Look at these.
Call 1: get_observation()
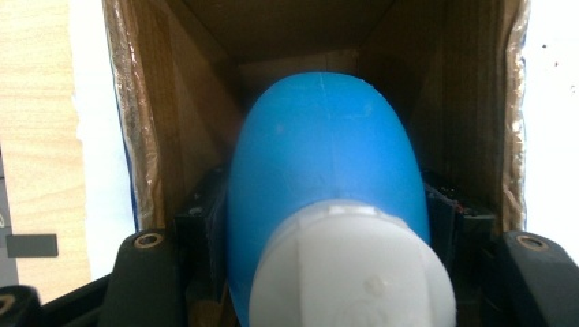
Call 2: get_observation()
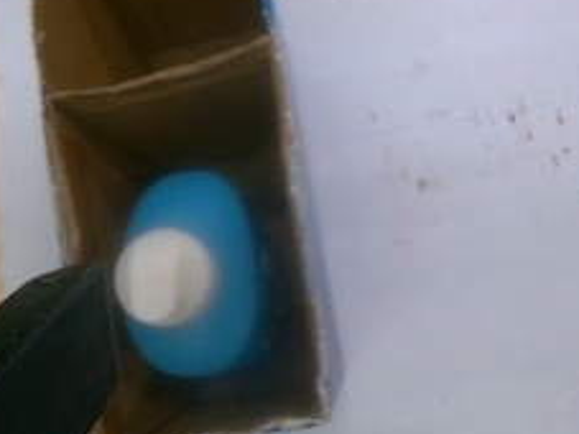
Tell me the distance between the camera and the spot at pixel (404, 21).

From where the picture was taken, the spot at pixel (404, 21) is about 40 cm away.

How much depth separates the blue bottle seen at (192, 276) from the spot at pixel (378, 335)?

The difference in camera distance, the spot at pixel (378, 335) minus the blue bottle seen at (192, 276), is 18 cm.

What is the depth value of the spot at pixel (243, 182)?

Measured from the camera, the spot at pixel (243, 182) is 39 cm away.

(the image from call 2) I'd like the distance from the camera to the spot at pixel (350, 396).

The spot at pixel (350, 396) has a depth from the camera of 36 cm.

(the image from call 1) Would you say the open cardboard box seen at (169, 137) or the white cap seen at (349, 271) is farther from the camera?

In terms of distance to the camera, between the open cardboard box seen at (169, 137) and the white cap seen at (349, 271) the larger belongs to the open cardboard box.

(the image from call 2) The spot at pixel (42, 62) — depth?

Relative to the camera, the spot at pixel (42, 62) sits at a depth of 23 cm.

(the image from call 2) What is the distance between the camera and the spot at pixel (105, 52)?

The distance from the camera to the spot at pixel (105, 52) is 31 cm.

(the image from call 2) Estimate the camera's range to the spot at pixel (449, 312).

The camera sees the spot at pixel (449, 312) at a depth of 36 cm.

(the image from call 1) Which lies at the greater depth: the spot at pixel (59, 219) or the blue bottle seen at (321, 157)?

Looking at the spot at pixel (59, 219) and the blue bottle seen at (321, 157), the one further back is the spot at pixel (59, 219).

